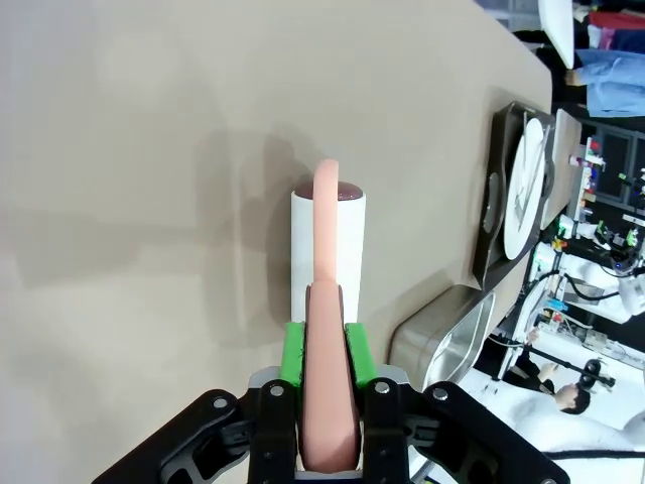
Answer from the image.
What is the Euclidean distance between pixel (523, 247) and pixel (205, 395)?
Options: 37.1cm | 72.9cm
72.9cm
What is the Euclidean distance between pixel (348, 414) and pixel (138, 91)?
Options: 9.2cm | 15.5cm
15.5cm
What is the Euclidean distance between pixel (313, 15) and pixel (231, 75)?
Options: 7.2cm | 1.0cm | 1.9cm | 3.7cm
7.2cm
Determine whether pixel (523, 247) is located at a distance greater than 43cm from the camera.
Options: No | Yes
Yes
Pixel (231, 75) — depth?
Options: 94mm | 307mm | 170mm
170mm
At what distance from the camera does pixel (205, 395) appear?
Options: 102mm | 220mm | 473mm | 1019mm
102mm
